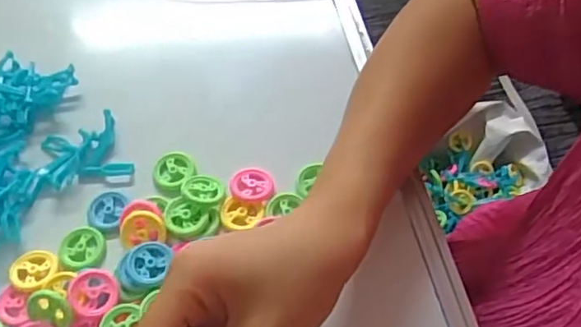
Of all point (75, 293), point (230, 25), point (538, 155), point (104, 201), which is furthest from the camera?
point (538, 155)

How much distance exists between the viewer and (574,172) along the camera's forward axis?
1.210 feet

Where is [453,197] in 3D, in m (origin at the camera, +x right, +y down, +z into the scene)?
(0.200, 0.042, 0.760)

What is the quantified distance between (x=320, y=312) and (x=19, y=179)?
9.75 inches

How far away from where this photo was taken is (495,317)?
0.403 meters

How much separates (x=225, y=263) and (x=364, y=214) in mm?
79

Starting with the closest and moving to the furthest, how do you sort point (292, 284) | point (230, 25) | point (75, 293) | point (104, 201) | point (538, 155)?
1. point (292, 284)
2. point (75, 293)
3. point (104, 201)
4. point (230, 25)
5. point (538, 155)

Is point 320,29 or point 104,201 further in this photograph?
point 320,29

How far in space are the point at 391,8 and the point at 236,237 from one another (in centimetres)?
100.3

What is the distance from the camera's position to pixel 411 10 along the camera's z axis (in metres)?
0.421

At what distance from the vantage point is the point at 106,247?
0.415 meters

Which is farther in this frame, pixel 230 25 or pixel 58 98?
pixel 230 25

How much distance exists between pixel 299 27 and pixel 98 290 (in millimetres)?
379

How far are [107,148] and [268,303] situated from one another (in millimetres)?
218

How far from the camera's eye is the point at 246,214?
41.6 centimetres

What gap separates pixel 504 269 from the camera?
1.379 feet

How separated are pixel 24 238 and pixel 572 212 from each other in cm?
34.9

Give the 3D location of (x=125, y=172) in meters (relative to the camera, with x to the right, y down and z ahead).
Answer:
(-0.116, 0.007, 0.438)

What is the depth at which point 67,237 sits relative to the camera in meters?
0.412

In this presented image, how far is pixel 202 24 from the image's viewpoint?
0.631m

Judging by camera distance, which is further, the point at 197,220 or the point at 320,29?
the point at 320,29

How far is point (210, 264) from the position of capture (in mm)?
284

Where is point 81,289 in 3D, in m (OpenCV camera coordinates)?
(-0.128, 0.077, 0.382)
